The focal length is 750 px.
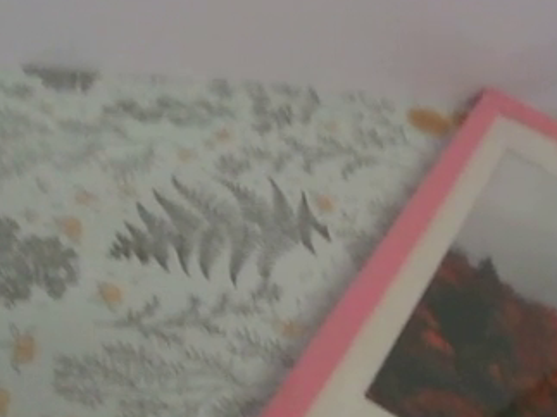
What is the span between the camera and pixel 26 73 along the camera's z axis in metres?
0.57

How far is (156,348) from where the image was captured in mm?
420

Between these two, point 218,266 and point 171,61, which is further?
point 171,61

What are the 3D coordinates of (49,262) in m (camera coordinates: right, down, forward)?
(-0.139, 0.033, 0.446)

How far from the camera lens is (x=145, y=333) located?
0.43m

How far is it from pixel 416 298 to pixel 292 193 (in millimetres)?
122

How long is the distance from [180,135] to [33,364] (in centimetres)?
22.6

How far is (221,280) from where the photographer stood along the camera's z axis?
1.540 feet

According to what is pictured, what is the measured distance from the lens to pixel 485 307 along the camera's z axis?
1.626 ft

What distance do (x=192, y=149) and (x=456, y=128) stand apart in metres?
0.24

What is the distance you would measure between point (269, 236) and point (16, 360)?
0.19 m

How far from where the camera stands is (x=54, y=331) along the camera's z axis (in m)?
0.41

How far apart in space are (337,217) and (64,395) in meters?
0.24

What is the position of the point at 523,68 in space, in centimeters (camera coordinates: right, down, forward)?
(21.7, -12.4, 68.1)

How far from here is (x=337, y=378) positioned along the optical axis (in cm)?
42.3

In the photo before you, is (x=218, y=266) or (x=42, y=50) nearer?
(x=218, y=266)

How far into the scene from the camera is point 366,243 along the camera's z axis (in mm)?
528

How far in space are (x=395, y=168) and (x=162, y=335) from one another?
257 mm

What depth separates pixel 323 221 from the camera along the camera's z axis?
532 millimetres

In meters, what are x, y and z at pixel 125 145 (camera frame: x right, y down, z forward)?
(-0.111, -0.045, 0.538)
